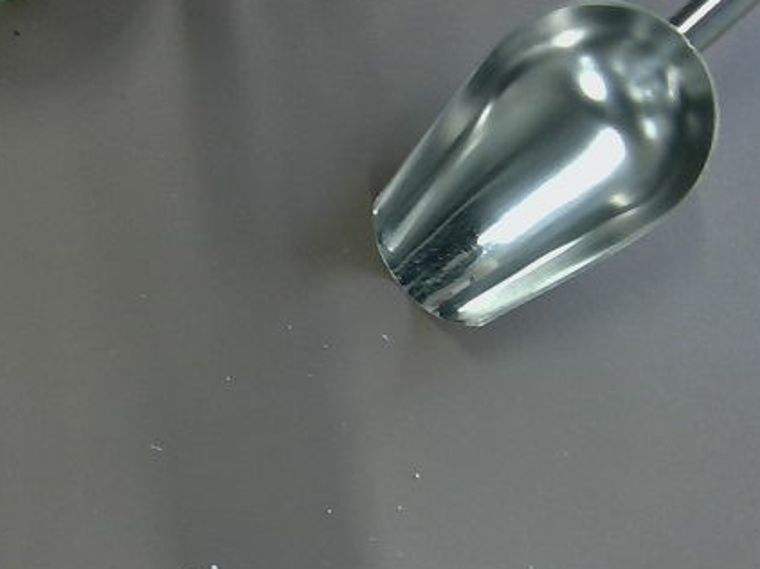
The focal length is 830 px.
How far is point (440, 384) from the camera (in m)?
0.369
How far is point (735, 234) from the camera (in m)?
0.355
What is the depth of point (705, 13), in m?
0.319
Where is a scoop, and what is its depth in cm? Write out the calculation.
Position in the image: (579, 132)
Edges: (592, 0), (694, 182)
Size in the image = sqrt((694 - 592)^2 + (182 - 0)^2) = 209 px
Real size ≈ 8.2 cm
Distance = focal length * real size / size in the image = 830 * 8.2 / 209 = 32.6 cm
